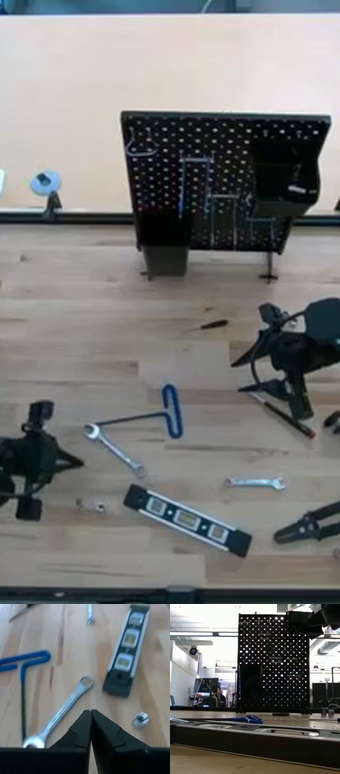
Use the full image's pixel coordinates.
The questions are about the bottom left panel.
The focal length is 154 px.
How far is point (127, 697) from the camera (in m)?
0.223
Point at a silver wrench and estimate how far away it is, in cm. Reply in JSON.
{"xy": [62, 710], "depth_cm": 21.4}
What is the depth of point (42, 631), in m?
0.317
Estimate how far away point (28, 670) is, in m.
0.264
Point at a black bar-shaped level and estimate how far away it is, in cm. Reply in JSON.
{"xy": [125, 650], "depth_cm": 25.4}
